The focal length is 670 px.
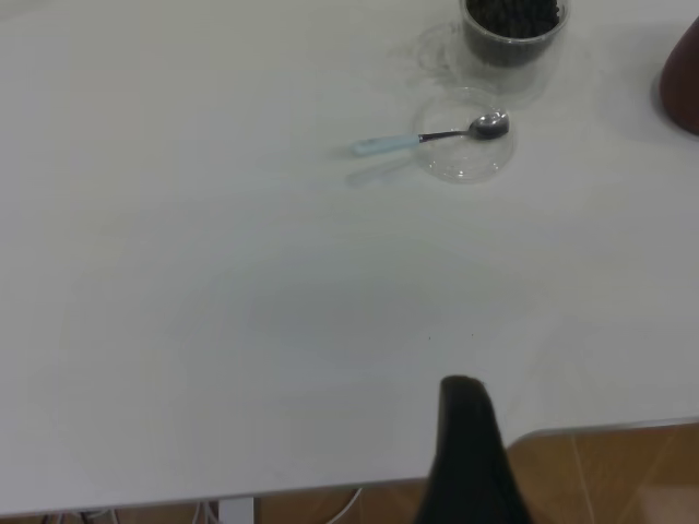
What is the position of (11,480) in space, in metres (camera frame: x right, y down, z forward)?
(-0.229, 0.140, 0.447)

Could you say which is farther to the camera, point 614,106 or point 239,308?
point 614,106

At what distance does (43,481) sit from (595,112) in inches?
19.98

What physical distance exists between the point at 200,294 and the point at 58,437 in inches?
5.33

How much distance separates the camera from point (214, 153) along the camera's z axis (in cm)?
55.5

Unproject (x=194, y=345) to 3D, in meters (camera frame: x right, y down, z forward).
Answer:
(-0.117, 0.055, 0.485)

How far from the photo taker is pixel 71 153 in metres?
0.56

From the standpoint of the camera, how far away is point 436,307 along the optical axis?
49.7 centimetres

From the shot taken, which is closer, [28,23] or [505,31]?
[505,31]

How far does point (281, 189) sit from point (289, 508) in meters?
0.76

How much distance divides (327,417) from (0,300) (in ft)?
0.85

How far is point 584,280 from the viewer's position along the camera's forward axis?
1.657 ft

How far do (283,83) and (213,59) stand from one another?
0.07 meters

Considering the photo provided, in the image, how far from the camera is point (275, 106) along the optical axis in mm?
575

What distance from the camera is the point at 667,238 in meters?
0.52

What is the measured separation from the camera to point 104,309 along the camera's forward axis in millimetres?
497

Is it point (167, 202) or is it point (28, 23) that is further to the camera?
point (28, 23)

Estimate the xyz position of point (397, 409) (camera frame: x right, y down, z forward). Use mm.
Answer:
(28, 98, 465)

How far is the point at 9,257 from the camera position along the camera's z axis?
516 mm

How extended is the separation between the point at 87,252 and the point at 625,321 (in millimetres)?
406

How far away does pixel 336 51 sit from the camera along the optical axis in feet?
1.97
